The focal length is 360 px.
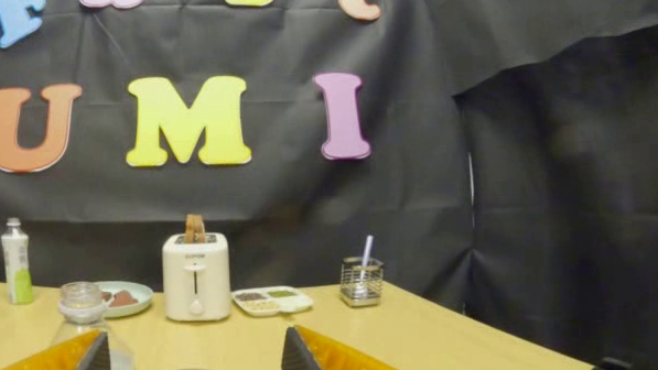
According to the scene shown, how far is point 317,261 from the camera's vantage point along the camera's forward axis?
0.963 m

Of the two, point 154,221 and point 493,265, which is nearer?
point 154,221

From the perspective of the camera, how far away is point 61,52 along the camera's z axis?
0.738 m

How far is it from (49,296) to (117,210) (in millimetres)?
308

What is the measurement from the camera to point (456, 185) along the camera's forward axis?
1.140 m

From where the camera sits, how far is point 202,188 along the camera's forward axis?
0.861m

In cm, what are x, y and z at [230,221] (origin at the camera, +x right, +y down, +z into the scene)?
(-24.8, 10.9, 87.8)

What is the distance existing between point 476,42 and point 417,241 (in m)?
0.780

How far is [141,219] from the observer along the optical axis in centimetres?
78.8

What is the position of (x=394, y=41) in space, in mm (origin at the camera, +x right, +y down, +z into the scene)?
(265, -551, 1122)

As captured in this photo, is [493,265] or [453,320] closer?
[453,320]

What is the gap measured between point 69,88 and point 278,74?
59.7cm

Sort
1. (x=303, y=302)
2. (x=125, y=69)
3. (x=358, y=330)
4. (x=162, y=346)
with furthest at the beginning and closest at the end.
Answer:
1. (x=125, y=69)
2. (x=303, y=302)
3. (x=358, y=330)
4. (x=162, y=346)

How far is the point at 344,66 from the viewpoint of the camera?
3.450 feet

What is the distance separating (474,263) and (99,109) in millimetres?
1281

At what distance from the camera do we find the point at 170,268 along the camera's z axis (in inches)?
22.15

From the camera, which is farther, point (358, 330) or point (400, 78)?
point (400, 78)

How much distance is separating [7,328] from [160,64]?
84.6cm

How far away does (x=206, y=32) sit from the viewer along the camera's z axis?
2.971 ft

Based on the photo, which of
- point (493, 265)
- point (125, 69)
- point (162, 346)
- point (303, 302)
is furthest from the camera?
point (493, 265)

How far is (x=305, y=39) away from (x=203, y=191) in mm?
613

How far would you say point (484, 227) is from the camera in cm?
110.3

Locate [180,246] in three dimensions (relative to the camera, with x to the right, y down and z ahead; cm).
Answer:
(-25.5, 12.4, 57.1)
